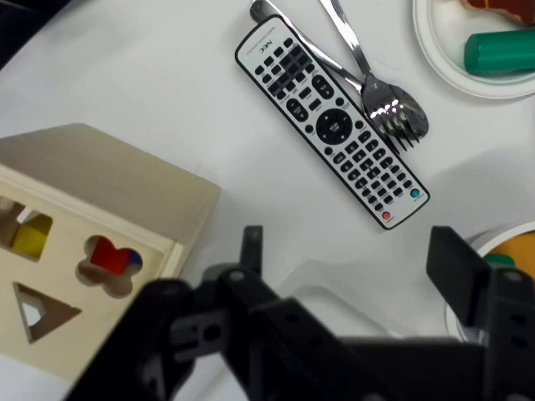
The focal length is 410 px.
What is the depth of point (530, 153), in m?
0.369
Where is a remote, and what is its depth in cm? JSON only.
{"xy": [334, 125], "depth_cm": 34.5}
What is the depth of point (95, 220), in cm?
23.4
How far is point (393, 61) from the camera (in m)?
0.349
